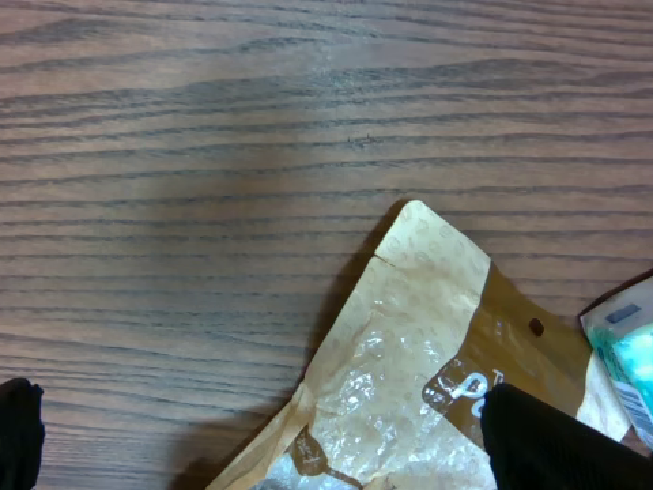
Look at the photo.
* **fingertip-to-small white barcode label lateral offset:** Right: 15 centimeters.
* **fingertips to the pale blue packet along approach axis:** 7 centimeters.
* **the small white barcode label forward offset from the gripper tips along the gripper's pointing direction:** 7 centimeters.
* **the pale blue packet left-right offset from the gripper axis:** Right: 14 centimeters.
